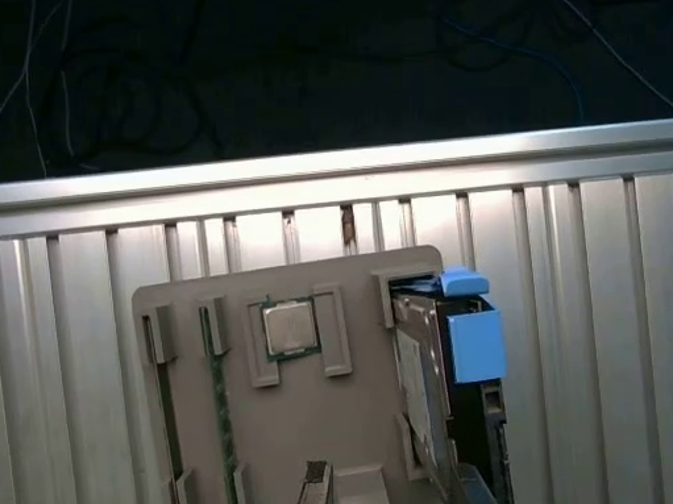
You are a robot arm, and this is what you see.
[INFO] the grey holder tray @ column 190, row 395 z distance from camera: 34 cm
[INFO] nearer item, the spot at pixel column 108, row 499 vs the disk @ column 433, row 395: the disk @ column 433, row 395
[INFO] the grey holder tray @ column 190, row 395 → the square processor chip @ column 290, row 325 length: 8 cm
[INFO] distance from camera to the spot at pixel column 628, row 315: 35 cm
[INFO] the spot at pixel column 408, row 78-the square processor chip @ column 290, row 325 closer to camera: the square processor chip @ column 290, row 325
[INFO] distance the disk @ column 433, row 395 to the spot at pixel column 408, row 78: 109 cm
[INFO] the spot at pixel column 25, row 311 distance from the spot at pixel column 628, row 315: 41 cm
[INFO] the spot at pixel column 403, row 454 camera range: 32 cm
